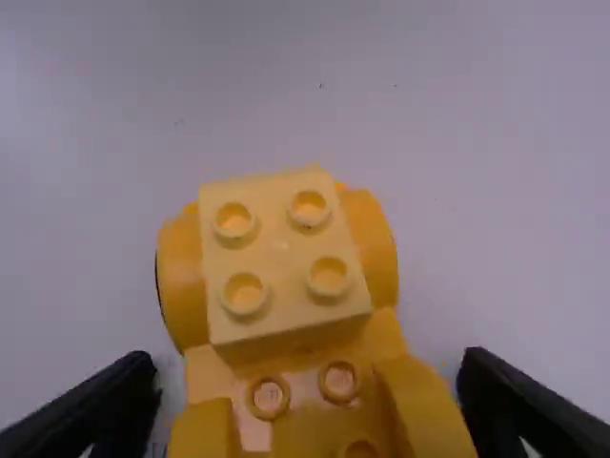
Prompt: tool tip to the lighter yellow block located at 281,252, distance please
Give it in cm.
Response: 3.7

